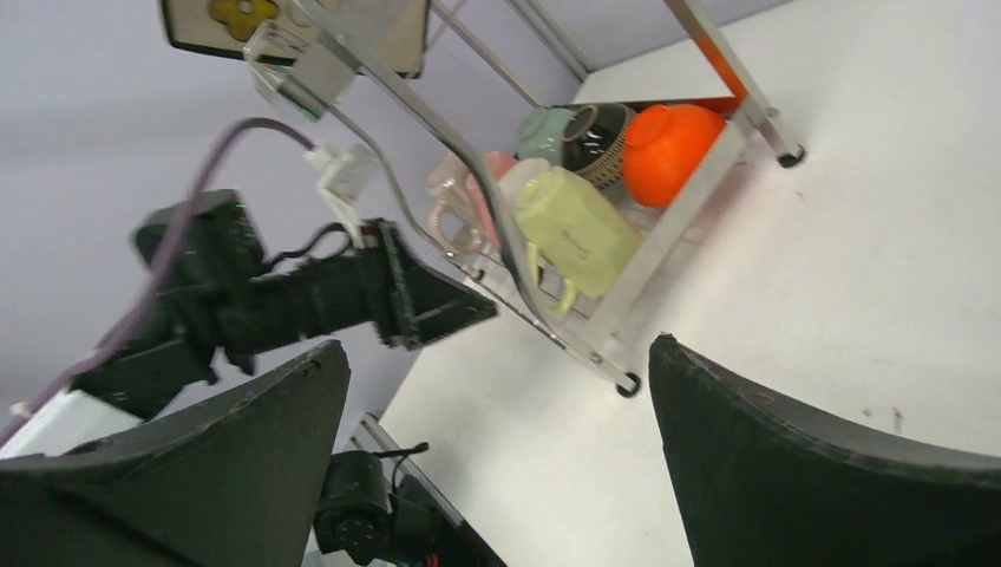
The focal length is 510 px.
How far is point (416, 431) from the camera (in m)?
0.692
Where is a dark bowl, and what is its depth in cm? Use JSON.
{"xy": [599, 123], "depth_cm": 56.3}
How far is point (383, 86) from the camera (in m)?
0.312
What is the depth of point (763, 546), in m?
0.085
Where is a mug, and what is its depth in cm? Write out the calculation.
Position in the image: (575, 227)
Endpoints: (519, 195), (612, 286)
Apparent size = sqrt((612 - 519)**2 + (286 - 195)**2) = 130 px
Actual size ~ 11.9 cm
Distance = focal length * actual size / apparent size = 510 * 11.9 / 130 = 46.7 cm
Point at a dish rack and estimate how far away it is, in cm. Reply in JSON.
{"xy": [582, 331], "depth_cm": 43.8}
